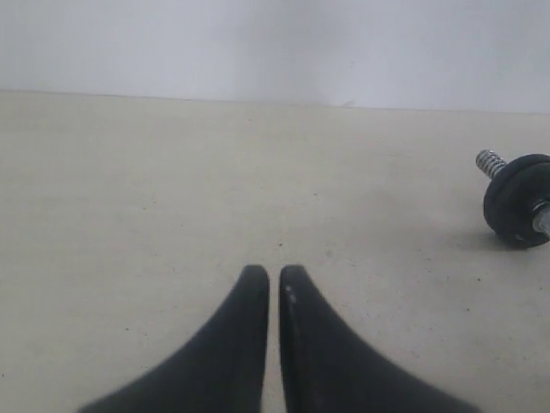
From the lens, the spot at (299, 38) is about 65.1 centimeters away.
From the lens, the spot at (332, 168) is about 56.7 centimeters away.
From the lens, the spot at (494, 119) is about 78.9 centimeters away.
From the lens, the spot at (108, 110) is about 60.2 centimeters away.
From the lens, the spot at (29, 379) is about 29.5 centimeters away.
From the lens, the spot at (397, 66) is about 71.5 centimeters away.
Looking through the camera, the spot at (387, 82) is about 72.8 centimeters away.
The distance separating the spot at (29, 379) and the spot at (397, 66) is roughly 62.4 centimeters.
